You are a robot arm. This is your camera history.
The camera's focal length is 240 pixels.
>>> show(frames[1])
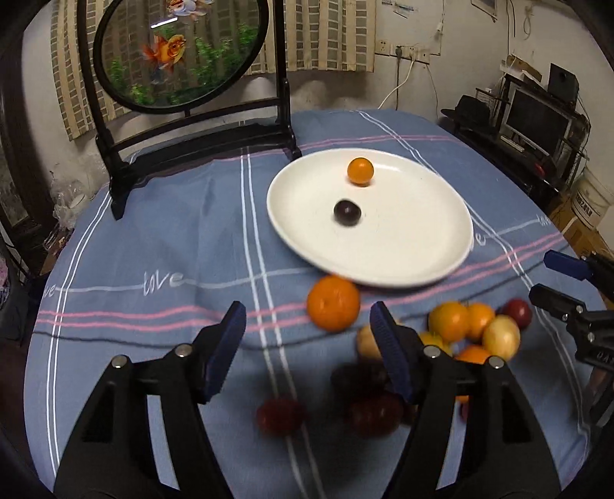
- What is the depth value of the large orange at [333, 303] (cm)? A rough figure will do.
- approximately 18 cm
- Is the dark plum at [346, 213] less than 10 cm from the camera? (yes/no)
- no
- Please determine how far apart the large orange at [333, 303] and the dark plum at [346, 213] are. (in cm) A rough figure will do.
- approximately 12 cm
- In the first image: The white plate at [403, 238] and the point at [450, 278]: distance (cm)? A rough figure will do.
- approximately 7 cm
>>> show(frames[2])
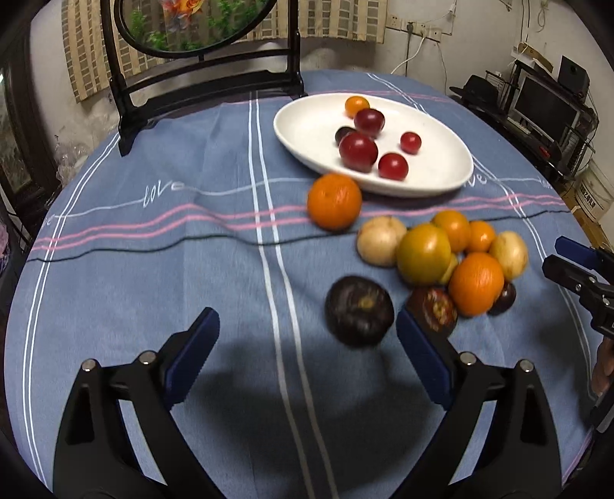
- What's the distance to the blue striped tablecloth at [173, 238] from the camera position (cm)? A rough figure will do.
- approximately 18 cm
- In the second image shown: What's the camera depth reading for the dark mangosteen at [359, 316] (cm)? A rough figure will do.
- approximately 13 cm
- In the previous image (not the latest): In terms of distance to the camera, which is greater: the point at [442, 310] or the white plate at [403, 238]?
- the white plate at [403, 238]
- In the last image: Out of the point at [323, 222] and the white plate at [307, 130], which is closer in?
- the point at [323, 222]
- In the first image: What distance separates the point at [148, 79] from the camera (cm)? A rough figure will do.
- approximately 25 cm
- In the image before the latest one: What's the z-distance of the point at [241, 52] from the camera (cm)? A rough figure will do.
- approximately 28 cm
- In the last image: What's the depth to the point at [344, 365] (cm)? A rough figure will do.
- approximately 13 cm
